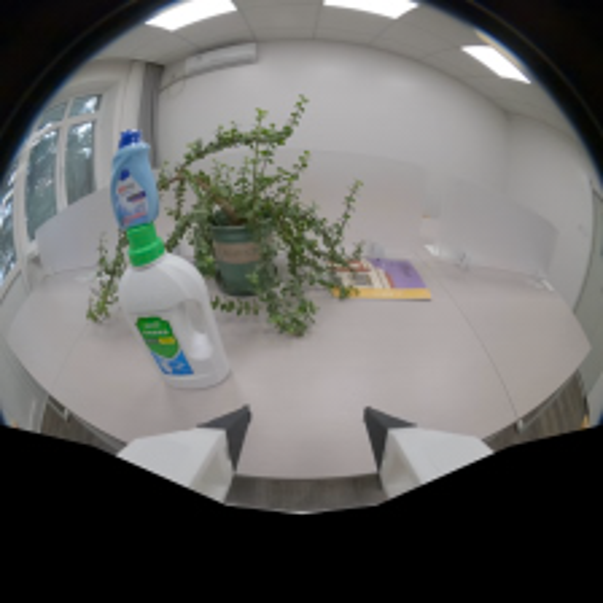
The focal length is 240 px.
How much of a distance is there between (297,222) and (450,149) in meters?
2.69

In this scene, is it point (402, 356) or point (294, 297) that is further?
point (294, 297)

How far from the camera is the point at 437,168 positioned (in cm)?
198.4

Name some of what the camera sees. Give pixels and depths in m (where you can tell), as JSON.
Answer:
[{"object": "leafy potted plant", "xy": [246, 222]}, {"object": "colourful booklet", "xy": [383, 281], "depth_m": 0.585}, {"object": "white table", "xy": [405, 364], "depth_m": 0.378}, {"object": "tall light-blue bottle", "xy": [133, 184], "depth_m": 0.159}, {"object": "larger white jug", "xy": [173, 324], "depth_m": 0.251}]

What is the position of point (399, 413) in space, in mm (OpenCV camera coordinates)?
(147, 166, 304)

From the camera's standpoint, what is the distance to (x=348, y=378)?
0.36 m

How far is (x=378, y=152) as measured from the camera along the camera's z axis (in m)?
1.96

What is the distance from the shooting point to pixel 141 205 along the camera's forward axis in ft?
0.57

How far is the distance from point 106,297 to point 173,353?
13.13 inches

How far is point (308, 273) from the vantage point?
0.54 meters

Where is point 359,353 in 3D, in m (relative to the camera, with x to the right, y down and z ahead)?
(0.102, 0.090, 0.401)

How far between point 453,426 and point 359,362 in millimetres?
203

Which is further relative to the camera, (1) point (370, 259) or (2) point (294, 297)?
(1) point (370, 259)

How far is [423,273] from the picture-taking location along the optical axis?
643 millimetres

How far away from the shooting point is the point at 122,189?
0.16 metres

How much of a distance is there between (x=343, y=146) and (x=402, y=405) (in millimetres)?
2384

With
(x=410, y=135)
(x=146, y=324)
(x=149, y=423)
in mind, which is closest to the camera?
(x=146, y=324)

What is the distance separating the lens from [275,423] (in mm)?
295
